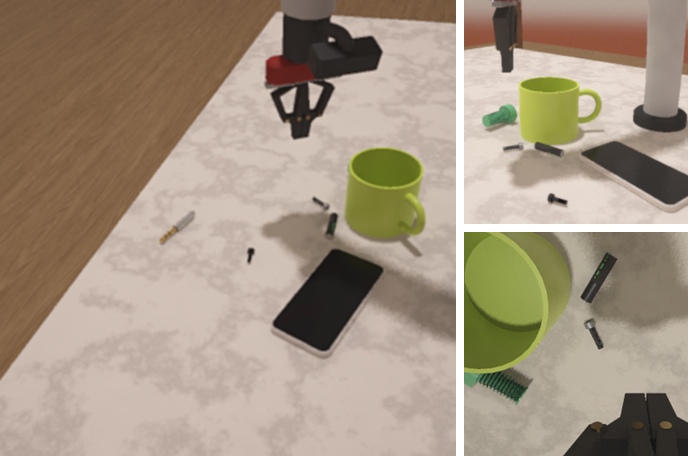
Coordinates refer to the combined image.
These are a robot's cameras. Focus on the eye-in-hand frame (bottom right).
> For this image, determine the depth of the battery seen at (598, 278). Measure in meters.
0.223
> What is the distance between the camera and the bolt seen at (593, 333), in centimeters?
24.3
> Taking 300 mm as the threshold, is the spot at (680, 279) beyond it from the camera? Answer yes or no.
no
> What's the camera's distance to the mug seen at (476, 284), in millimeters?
247
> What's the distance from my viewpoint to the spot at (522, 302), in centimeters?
24.6
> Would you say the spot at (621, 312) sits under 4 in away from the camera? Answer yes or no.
no
